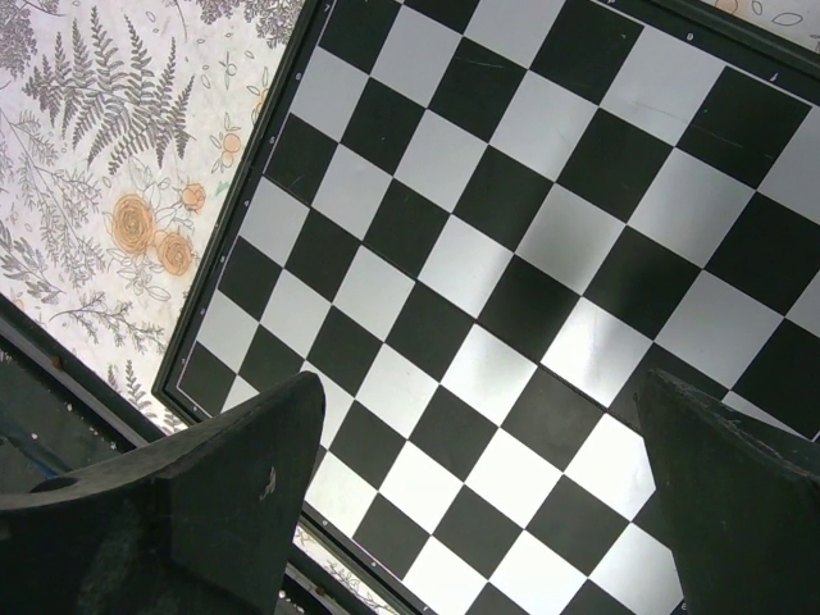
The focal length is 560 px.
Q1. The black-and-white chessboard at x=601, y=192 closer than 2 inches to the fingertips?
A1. no

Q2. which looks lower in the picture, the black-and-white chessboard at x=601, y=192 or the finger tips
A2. the finger tips

